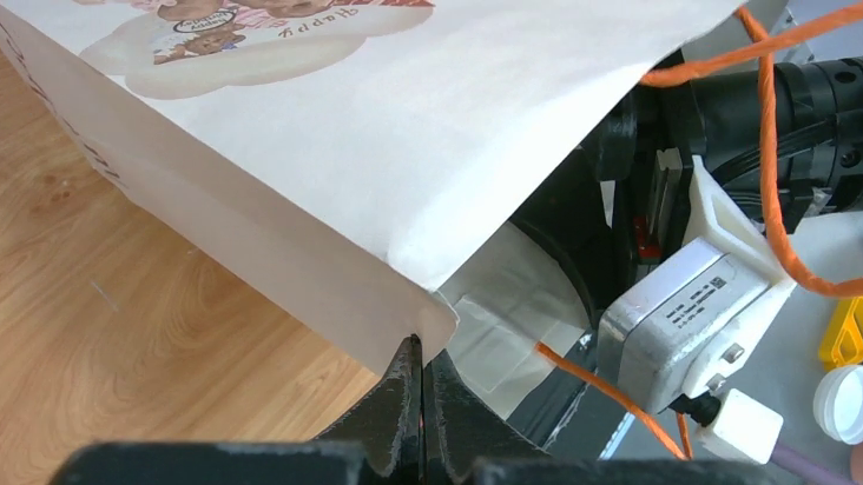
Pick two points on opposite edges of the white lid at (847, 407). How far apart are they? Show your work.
Physical span ~ 8.9 cm
Endpoints: (842, 440), (854, 365)
Span in pixels = sqrt((854 - 842)**2 + (440 - 365)**2) = 76 px
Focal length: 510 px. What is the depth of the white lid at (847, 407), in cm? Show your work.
Depth = focal length * physical span / span in pixels = 510 * 8.9 / 76 = 59.7 cm
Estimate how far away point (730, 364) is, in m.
0.144
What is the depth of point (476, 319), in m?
0.236
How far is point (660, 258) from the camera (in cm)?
19.1
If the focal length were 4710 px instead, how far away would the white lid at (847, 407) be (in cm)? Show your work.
Depth = focal length * physical span / span in pixels = 4710 * 8.9 / 76 = 551.6 cm
